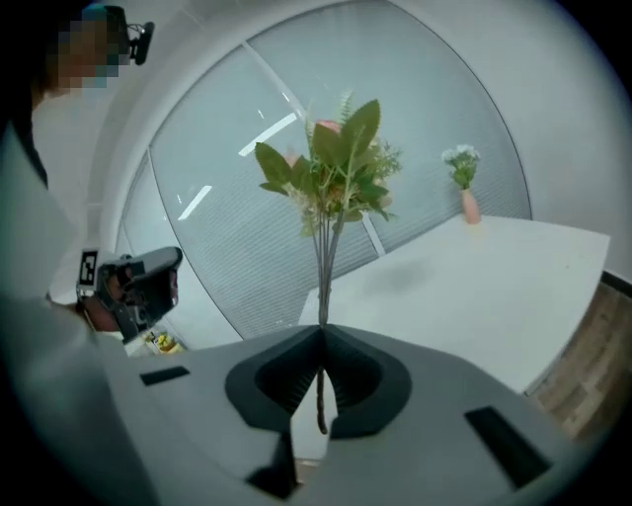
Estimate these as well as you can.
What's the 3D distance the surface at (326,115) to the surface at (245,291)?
90.2 cm
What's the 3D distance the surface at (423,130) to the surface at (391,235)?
47.1 cm
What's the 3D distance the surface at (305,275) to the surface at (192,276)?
67.3 cm
